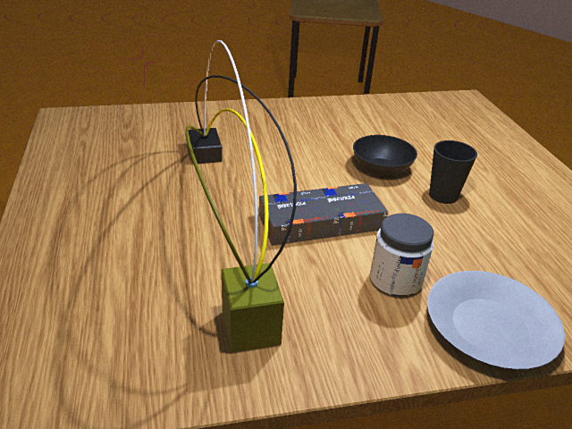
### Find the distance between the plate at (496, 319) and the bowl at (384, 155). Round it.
43 cm

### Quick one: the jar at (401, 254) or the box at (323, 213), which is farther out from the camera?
the box

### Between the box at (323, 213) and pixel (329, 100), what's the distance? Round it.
50 cm

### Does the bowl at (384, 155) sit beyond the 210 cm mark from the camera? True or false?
false

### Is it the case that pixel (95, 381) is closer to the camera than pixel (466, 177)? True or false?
true

